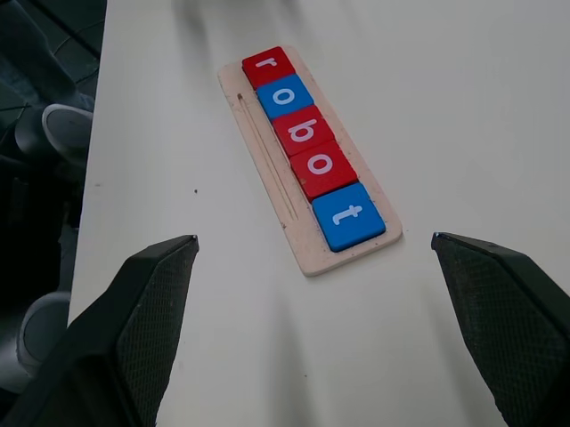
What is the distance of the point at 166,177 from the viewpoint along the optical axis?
22.4 centimetres

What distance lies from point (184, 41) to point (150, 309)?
0.270 metres

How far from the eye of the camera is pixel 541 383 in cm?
6.1

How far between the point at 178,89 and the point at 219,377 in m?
0.200

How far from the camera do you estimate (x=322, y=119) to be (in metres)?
0.210

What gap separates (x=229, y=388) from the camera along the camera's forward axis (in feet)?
0.532

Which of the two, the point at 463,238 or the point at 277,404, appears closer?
the point at 463,238

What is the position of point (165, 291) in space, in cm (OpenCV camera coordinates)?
(-2.6, 1.7, 7.7)

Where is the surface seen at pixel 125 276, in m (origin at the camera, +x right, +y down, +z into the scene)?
(-0.032, 0.013, 0.071)

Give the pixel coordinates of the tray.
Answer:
(307, 250)

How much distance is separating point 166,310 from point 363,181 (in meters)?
0.140

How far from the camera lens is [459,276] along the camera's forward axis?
0.090 meters

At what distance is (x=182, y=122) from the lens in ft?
0.797

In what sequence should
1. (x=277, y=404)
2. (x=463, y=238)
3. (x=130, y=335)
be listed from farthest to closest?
(x=277, y=404) → (x=463, y=238) → (x=130, y=335)

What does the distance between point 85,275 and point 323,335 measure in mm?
141

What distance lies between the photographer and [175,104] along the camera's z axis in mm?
252

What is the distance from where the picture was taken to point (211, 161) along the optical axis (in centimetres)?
22.4

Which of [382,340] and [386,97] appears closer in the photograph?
[382,340]
